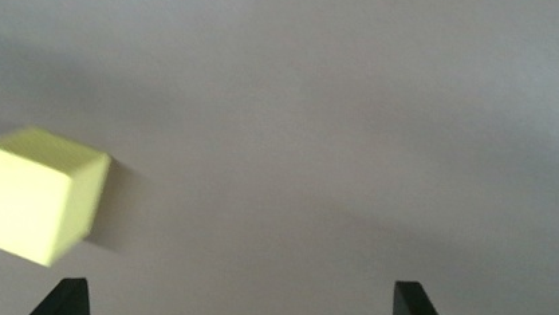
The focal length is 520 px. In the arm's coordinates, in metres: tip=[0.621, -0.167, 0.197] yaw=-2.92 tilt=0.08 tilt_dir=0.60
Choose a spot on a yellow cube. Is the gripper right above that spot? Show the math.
Yellow cube: pixel (37, 194)
Where the gripper would land: (281, 169)
Gap right in the picture ≈ -0.146 m
Gap up in the picture ≈ -0.004 m
Picture right, in the arm's axes = (cos(yaw), sin(yaw)) = (cos(-2.92), sin(-2.92)) = (-0.976, -0.220)
Picture up, in the arm's axes = (-sin(yaw), cos(yaw)) = (0.220, -0.976)
Move = gap right * picture right + gap up * picture up = -0.146 * (-0.976, -0.220) + (-0.004) * (0.220, -0.976) = (0.142, 0.036) m
Target = tip + move = (0.621, -0.167) + (0.142, 0.036) = (0.763, -0.131) m
Length of the move = sqrt(0.142^2 + 0.036^2) = 0.146 m
Lined up (within 0.02 m)? 0.146 >= 0.02, so no
